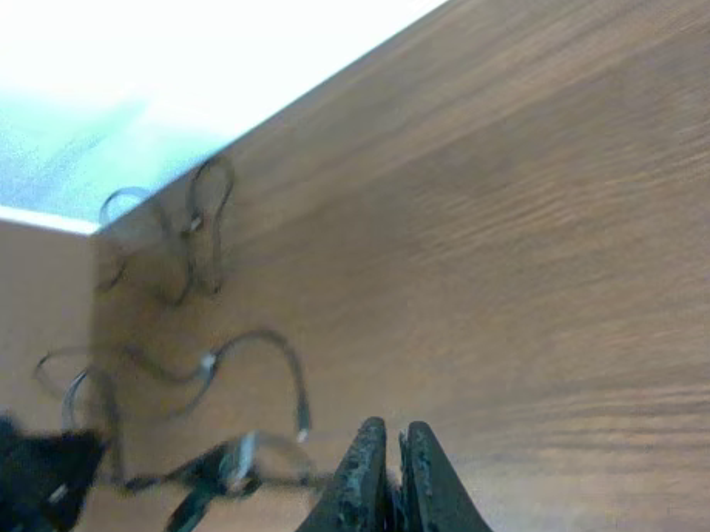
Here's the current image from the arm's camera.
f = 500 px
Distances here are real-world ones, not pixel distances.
Tell me how far it is between pixel 695,491 and pixel 709,173. around 198 mm
how far between pixel 318,381 and pixel 463,230 around 213 mm
Pixel 576,233 is how far from the camera? around 354 mm
